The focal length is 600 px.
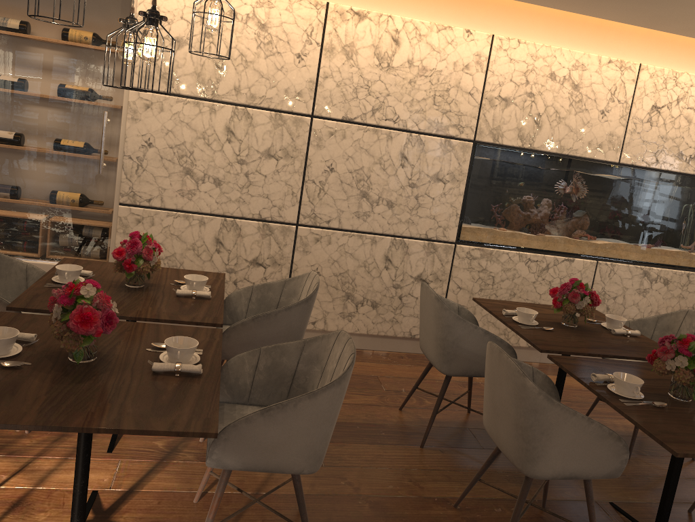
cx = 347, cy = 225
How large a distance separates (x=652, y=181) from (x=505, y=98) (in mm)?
1479

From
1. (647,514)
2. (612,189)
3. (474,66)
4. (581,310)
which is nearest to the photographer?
(647,514)

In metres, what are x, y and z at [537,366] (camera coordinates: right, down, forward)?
(1.56, 1.15, 4.91)

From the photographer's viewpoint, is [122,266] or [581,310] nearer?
[122,266]

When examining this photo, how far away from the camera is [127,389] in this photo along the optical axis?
196 cm

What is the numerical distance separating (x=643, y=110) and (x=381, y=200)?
2.22 m

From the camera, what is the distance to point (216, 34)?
4.07 m

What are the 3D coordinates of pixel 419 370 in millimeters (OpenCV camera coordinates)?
(529, 1068, 4437)

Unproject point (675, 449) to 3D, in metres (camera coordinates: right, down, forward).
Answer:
(1.16, 0.79, 2.13)

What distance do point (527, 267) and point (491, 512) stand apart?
7.73 feet

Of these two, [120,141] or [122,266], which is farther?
[120,141]

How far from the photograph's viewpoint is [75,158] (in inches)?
161

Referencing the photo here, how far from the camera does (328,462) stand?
119 inches

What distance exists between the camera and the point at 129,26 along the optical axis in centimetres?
249

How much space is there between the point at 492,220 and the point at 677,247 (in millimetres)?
1698

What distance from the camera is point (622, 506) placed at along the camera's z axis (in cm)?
304

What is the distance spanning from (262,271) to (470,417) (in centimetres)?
177

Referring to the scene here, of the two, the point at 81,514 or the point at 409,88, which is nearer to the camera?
the point at 81,514

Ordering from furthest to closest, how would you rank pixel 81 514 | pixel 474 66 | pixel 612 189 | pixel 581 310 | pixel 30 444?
pixel 612 189 → pixel 474 66 → pixel 581 310 → pixel 30 444 → pixel 81 514

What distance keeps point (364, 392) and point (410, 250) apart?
1186 mm

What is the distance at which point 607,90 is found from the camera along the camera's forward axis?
4.66 m

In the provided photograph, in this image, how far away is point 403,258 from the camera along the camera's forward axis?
15.1ft

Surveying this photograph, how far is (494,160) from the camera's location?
4614 millimetres
